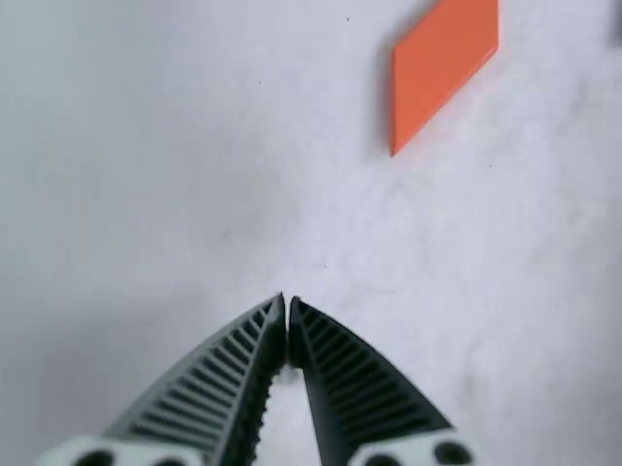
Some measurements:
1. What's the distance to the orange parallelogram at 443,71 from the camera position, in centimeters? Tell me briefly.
The camera sees the orange parallelogram at 443,71 at a depth of 14.2 cm.
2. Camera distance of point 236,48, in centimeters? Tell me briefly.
The distance between the lens and point 236,48 is 15.6 cm.
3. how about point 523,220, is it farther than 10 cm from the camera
yep
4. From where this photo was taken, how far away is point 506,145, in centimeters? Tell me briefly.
Point 506,145 appears at a camera distance of 15.2 cm.
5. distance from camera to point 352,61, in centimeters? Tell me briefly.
Point 352,61 has a depth from the camera of 15.4 cm.
